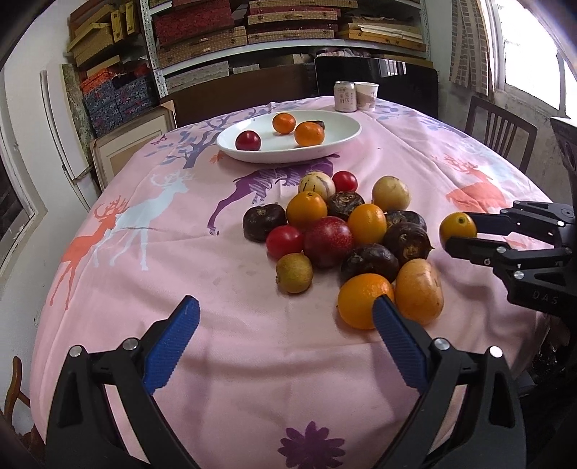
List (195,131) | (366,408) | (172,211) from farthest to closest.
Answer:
(195,131)
(172,211)
(366,408)

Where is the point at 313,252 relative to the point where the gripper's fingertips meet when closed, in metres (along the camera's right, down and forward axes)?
(0.021, -0.024, 0.030)

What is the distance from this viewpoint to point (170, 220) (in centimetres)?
24.9

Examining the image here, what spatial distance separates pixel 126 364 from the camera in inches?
2.00

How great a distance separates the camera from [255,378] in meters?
0.112

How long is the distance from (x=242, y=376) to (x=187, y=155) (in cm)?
44.2

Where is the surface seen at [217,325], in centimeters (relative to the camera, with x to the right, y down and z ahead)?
(-4.9, 6.3, 14.6)

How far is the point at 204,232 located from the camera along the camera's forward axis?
22.5 centimetres

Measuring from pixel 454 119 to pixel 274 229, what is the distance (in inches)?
72.05

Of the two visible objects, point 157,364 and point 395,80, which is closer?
point 157,364

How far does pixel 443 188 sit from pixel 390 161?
96 mm

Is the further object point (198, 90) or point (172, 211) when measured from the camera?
point (198, 90)

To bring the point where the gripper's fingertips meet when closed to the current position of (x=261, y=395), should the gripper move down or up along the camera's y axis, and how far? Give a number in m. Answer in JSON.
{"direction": "down", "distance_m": 0.055}

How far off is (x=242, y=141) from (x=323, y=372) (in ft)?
1.060

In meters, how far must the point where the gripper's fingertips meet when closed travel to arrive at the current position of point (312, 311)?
0.031

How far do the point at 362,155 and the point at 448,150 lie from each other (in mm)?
194

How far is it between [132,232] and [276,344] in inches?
9.20

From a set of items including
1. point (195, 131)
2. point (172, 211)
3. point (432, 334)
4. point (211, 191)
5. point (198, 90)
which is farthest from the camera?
point (198, 90)

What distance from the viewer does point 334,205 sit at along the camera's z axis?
20.4 centimetres

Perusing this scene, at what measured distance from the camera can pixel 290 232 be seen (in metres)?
0.176

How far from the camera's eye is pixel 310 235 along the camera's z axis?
16.2 cm

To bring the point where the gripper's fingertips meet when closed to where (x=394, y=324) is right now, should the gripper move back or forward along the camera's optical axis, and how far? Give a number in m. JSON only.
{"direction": "back", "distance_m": 0.046}

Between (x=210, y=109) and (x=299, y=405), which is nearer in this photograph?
(x=299, y=405)

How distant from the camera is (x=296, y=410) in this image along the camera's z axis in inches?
3.59

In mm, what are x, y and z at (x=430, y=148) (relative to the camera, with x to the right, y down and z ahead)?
(266, -163, 319)

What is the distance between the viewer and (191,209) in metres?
0.263

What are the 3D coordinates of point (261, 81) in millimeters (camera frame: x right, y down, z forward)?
(-140, -906, 1052)
